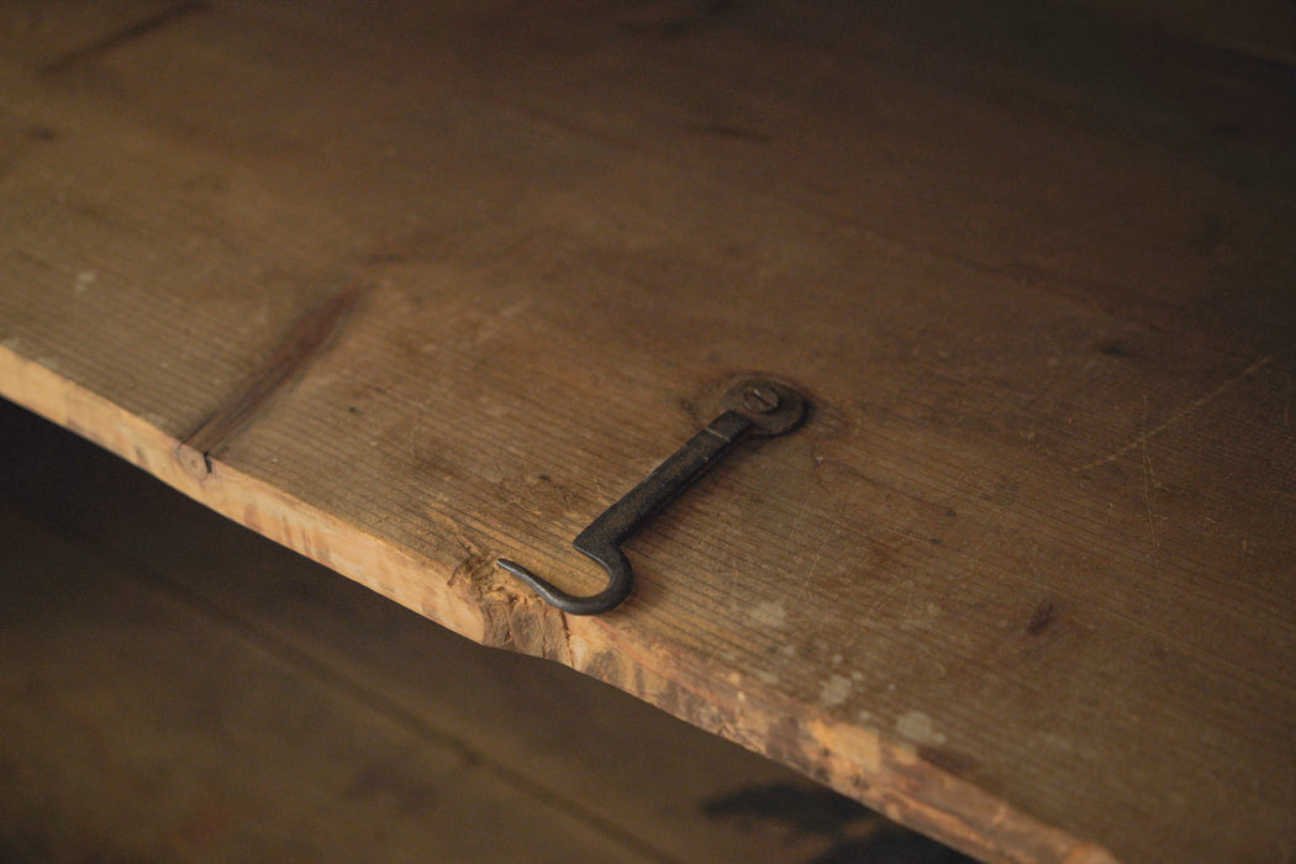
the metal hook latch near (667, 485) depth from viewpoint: 432 mm.
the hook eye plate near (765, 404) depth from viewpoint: 459 mm.
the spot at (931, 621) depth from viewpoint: 408 mm.
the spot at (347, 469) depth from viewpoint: 447 mm.
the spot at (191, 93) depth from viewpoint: 601 mm.
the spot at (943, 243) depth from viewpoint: 538 mm.
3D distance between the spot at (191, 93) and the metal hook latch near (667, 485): 271 mm.
